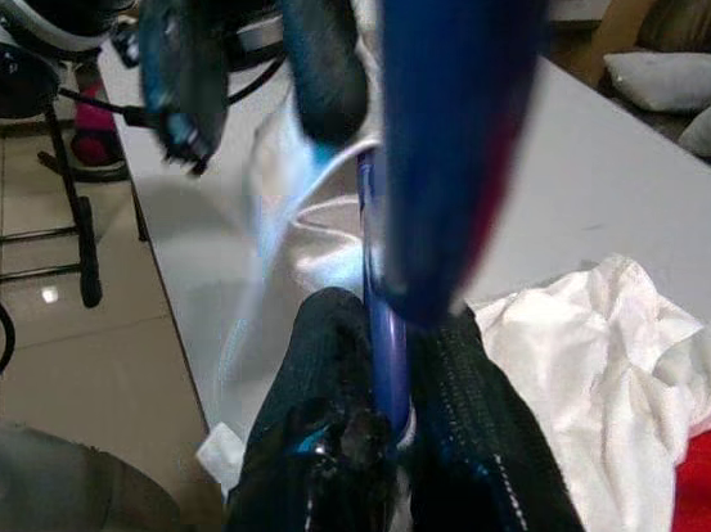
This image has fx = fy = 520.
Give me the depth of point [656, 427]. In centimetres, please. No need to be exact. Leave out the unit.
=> 30
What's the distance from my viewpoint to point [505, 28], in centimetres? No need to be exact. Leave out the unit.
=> 8
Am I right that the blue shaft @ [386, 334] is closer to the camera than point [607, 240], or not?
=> Yes.
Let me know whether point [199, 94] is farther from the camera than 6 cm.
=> Yes.
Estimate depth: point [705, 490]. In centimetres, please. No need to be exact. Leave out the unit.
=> 26
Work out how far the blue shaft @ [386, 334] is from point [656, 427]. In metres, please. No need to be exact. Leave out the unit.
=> 0.29
